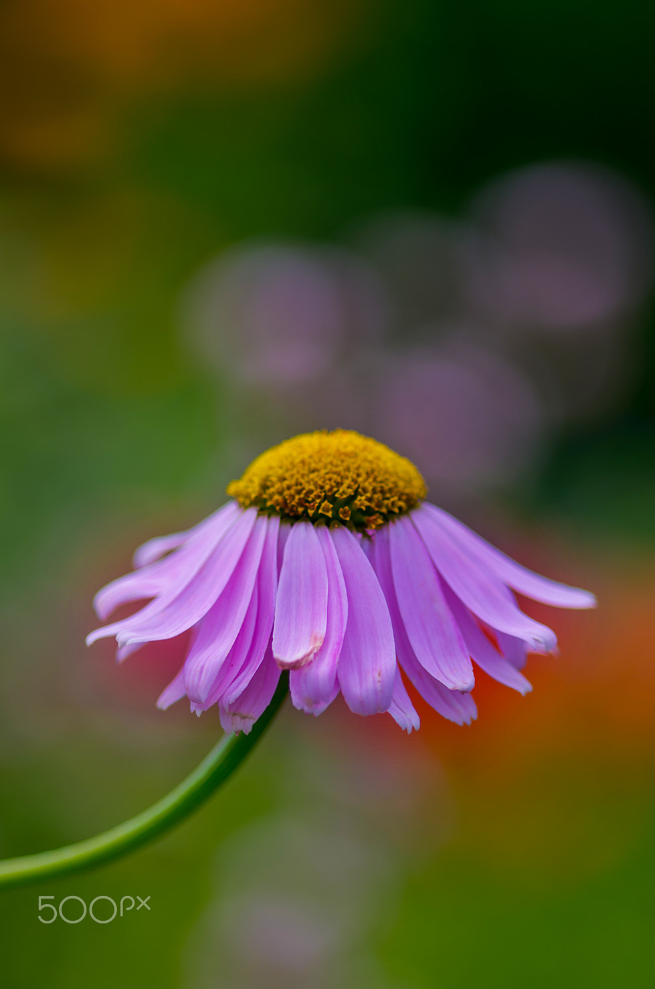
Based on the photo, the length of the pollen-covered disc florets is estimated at 2cm.
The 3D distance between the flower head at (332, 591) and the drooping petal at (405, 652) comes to 1cm.
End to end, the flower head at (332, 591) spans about 5cm.
